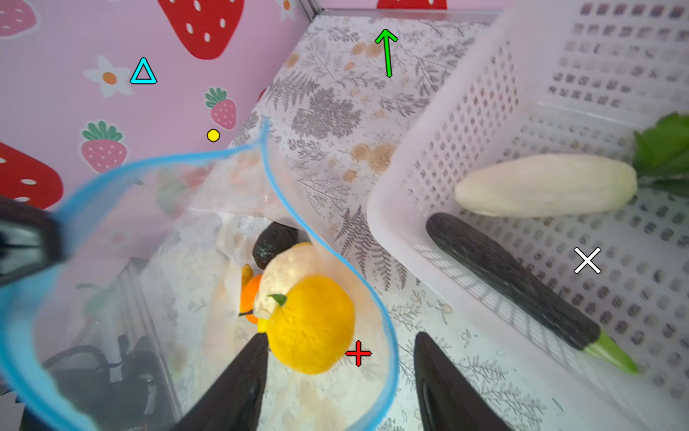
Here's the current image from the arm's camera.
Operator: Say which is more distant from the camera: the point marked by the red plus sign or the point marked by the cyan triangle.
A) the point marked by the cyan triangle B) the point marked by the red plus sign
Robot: A)
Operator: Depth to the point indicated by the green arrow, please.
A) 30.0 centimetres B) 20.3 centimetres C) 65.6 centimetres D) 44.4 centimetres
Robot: D)
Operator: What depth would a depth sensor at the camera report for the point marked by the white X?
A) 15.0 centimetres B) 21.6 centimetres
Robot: B)
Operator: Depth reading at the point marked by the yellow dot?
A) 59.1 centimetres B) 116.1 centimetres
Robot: A)
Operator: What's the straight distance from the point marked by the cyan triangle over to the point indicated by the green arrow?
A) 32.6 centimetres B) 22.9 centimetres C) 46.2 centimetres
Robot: C)
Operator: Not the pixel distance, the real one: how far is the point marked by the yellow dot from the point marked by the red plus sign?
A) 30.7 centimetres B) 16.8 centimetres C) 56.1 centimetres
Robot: C)
